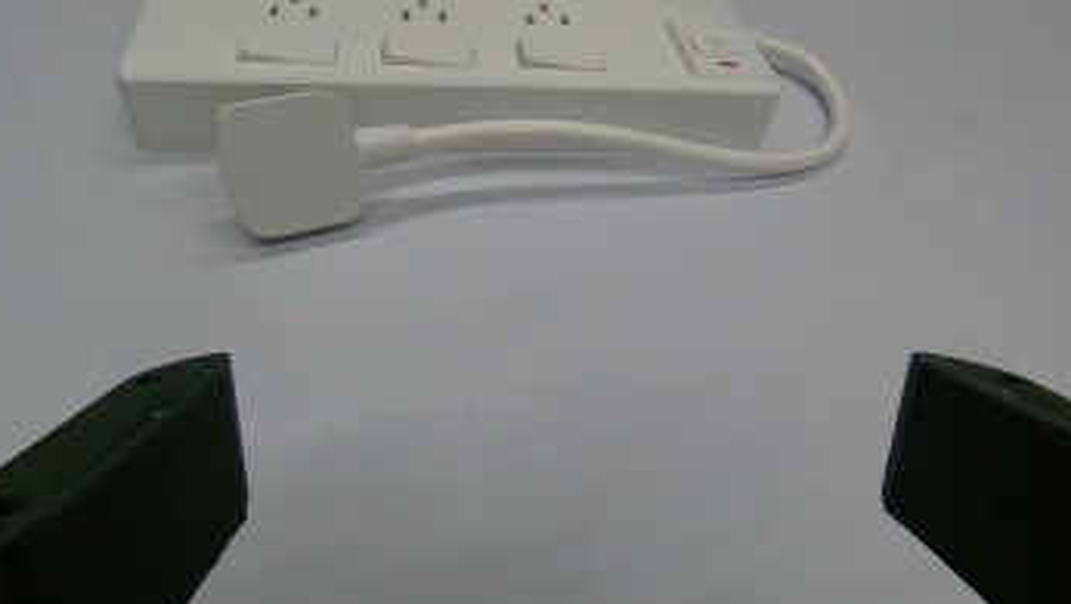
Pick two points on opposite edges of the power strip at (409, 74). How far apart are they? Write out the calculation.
Real size ~ 20.8 cm
Edge pixels: (119, 74), (772, 74)
Size in pixels = 772 - 119 = 653 px
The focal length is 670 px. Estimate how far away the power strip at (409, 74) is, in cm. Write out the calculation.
Depth = focal length * real size / size in pixels = 670 * 20.8 / 653 = 21.3 cm
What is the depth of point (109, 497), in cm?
6.5
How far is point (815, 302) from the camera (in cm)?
20.1
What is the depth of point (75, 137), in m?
0.212
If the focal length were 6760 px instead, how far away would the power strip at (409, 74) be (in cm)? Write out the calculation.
Depth = focal length * real size / size in pixels = 6760 * 20.8 / 653 = 215.3 cm
